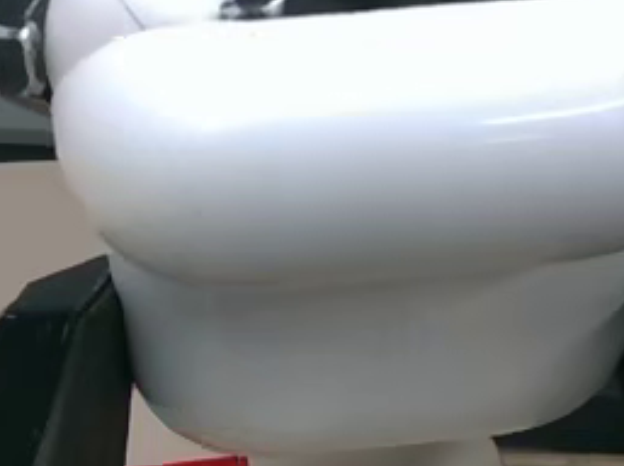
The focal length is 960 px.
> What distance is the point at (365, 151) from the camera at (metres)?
Approximately 0.07 m
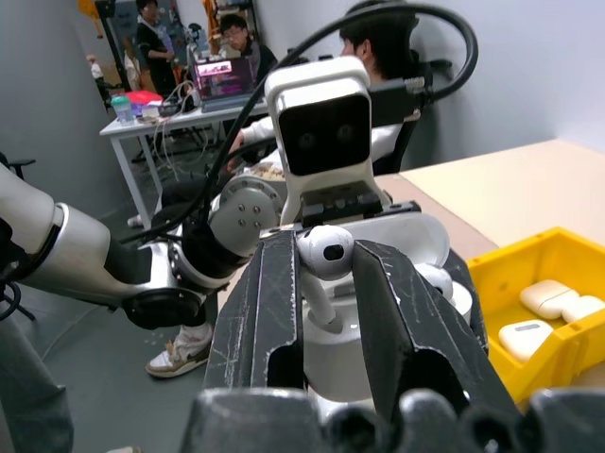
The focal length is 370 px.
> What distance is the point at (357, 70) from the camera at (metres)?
Approximately 0.16 m
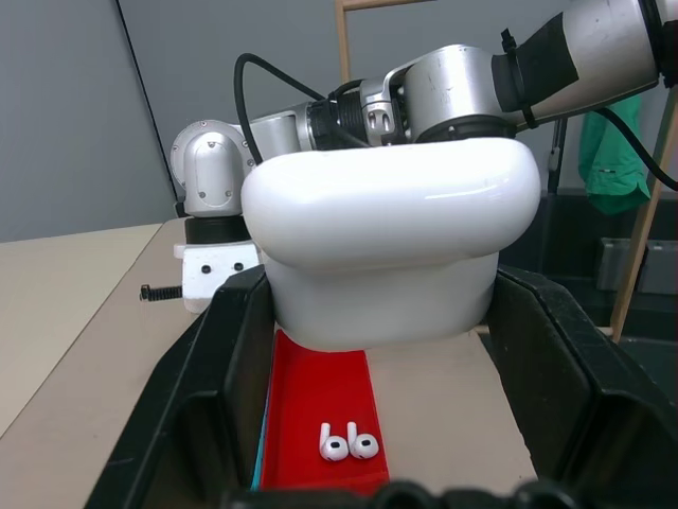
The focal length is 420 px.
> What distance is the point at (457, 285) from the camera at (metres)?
Approximately 0.08 m
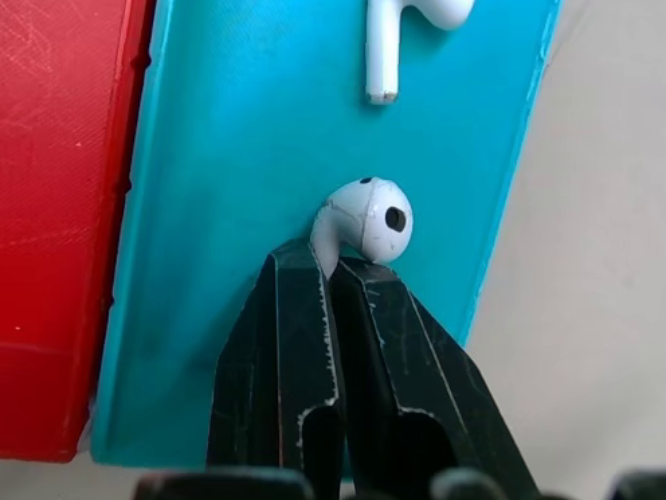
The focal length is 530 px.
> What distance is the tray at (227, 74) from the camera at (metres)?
Approximately 0.09 m
